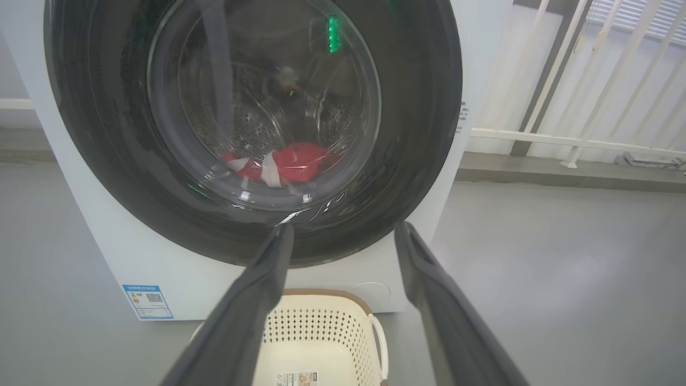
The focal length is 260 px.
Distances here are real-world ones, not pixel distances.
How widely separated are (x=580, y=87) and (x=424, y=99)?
1.338 m

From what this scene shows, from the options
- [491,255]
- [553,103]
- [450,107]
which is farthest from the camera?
[553,103]

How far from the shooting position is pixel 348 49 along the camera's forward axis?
1.094ft

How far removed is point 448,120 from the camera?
32.5 centimetres

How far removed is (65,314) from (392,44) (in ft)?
2.903

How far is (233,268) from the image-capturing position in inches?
18.99

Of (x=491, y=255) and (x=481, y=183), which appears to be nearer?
(x=491, y=255)

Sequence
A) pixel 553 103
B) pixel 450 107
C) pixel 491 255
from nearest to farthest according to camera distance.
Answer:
pixel 450 107
pixel 491 255
pixel 553 103

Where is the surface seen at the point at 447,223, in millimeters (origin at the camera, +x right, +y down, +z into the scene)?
(391, 142, 968)

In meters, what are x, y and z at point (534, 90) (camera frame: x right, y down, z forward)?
(0.914, -0.451, 1.211)

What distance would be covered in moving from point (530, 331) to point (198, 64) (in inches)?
34.53

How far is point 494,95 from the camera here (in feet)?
4.032

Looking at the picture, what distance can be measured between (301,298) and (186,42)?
45.7 centimetres

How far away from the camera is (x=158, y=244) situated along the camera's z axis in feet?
1.431

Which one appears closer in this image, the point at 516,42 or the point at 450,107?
the point at 450,107

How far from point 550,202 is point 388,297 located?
101.4 cm

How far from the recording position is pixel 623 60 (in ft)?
3.485

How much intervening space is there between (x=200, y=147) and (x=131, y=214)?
0.149 meters

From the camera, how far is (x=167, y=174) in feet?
1.179

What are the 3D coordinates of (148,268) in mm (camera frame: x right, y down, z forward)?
(-353, 154, 466)

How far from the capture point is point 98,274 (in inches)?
26.41

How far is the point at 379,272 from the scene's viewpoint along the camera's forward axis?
0.528 meters

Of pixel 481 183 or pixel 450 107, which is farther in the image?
pixel 481 183
